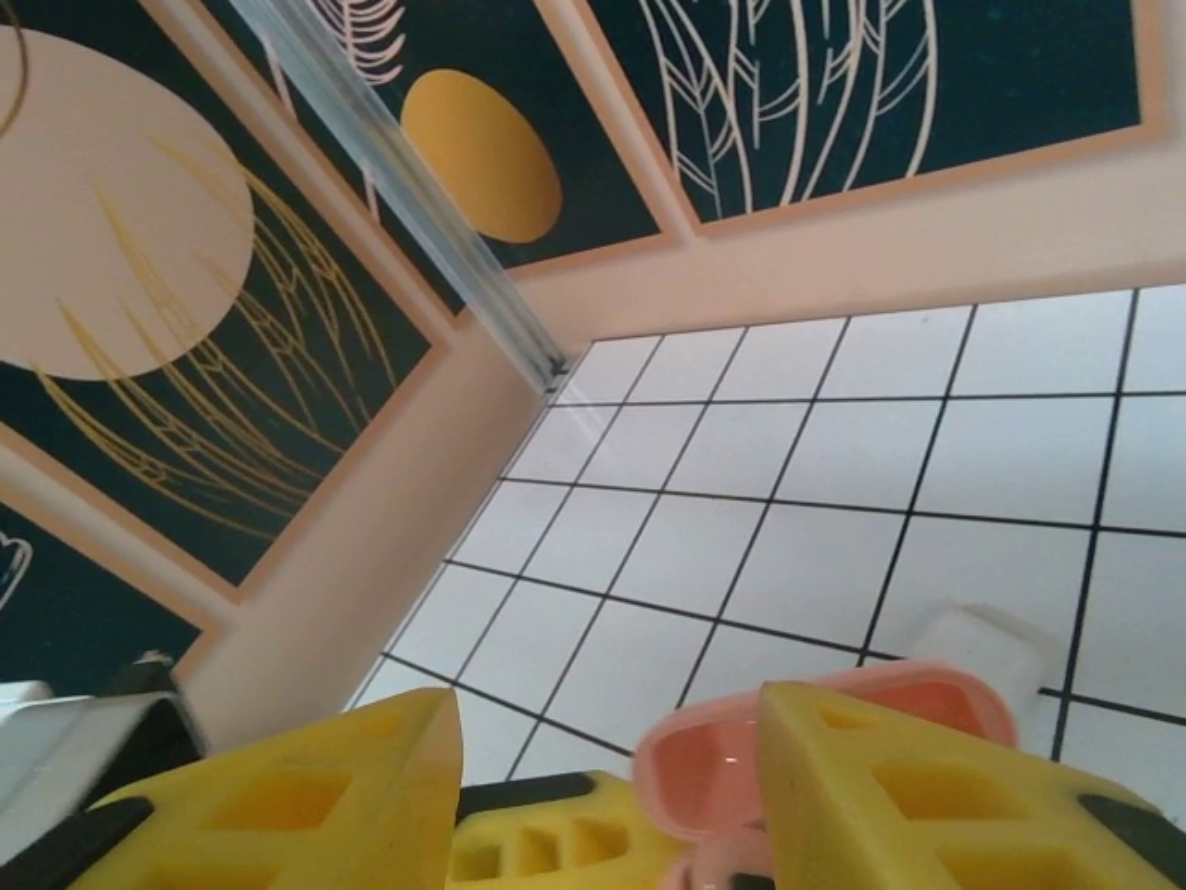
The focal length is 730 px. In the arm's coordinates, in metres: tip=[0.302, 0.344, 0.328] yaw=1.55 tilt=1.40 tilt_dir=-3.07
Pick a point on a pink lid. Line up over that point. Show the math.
Pink lid: at (742, 761)
Spot straight below the gripper: (735, 841)
Gap right in the picture ≈ 0.004 m
Gap up in the picture ≈ 0.013 m
Picture right, in the arm's axes = (cos(yaw), sin(yaw)) = (cos(1.55), sin(1.55)) = (0.021, 1.000)
Picture up, in the arm's axes = (-sin(yaw), cos(yaw)) = (-1.000, 0.021)
Move = gap right × picture right + gap up × picture up = 0.004 × (0.021, 1.000) + 0.013 × (-1.000, 0.021) = (-0.013, 0.004) m
New position = tip + move = (0.302, 0.344) + (-0.013, 0.004) = (0.289, 0.348) m
Distance to move = √((-0.013)² + 0.004²) = 0.014 m
Lined up before the move (within 0.02 m)? 0.014 < 0.02, so yes
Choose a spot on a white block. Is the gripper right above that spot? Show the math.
White block: at (983, 649)
Spot straight below the gripper: (735, 841)
Gap right in the picture ≈ 0.053 m
Gap up in the picture ≈ 0.178 m
Picture right, in the arm's axes = (cos(yaw), sin(yaw)) = (cos(1.55), sin(1.55)) = (0.021, 1.000)
Picture up, in the arm's axes = (-sin(yaw), cos(yaw)) = (-1.000, 0.021)
Move = gap right × picture right + gap up × picture up = 0.053 × (0.021, 1.000) + 0.178 × (-1.000, 0.021) = (-0.177, 0.057) m
New position = tip + move = (0.302, 0.344) + (-0.177, 0.057) = (0.125, 0.401) m
Distance to move = √((-0.177)² + 0.057²) = 0.186 m
Lined up (within 0.02 m)? 0.186 ≥ 0.02, so no
